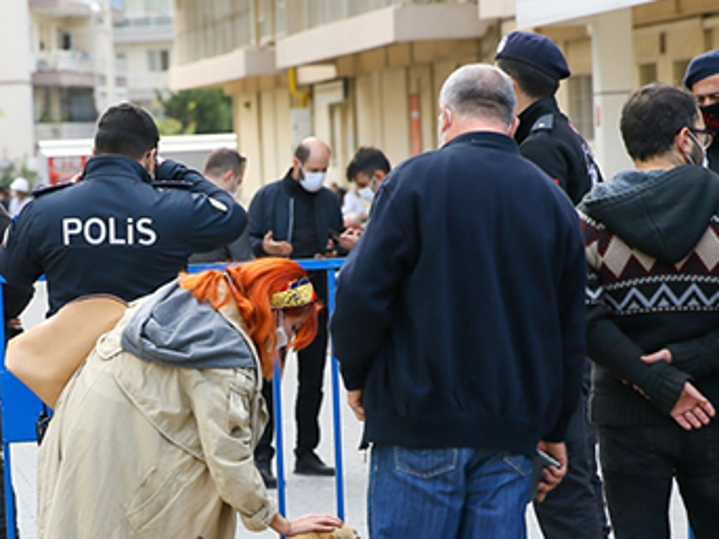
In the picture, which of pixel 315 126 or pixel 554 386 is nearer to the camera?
pixel 554 386

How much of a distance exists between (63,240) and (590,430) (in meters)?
2.40

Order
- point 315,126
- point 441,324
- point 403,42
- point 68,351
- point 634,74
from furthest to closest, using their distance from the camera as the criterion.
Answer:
point 315,126 > point 403,42 > point 634,74 > point 68,351 > point 441,324

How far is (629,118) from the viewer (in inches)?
226

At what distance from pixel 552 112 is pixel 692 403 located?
6.70 ft

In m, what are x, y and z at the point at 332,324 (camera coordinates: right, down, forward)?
(-0.08, 0.15, 5.22)

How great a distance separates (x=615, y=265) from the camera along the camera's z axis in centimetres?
558

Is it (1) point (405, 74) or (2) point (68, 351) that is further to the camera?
(1) point (405, 74)

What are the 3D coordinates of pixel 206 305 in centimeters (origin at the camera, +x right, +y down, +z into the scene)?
(-48, 11, 582)

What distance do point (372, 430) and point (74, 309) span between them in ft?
4.47

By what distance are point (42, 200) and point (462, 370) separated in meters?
1.93

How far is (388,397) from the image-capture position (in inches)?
209

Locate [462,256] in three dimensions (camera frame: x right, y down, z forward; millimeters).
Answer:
(284, -34, 5170)

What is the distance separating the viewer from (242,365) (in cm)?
577

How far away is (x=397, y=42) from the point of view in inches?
1298

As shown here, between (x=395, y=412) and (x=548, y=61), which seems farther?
(x=548, y=61)

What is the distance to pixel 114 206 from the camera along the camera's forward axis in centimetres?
631

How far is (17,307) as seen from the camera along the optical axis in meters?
7.30

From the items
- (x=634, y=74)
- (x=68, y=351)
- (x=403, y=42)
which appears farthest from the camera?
(x=403, y=42)

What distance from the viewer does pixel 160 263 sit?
635cm

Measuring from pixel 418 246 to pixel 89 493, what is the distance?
1473 mm

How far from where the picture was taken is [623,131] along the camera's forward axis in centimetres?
577

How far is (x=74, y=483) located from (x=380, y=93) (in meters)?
32.7
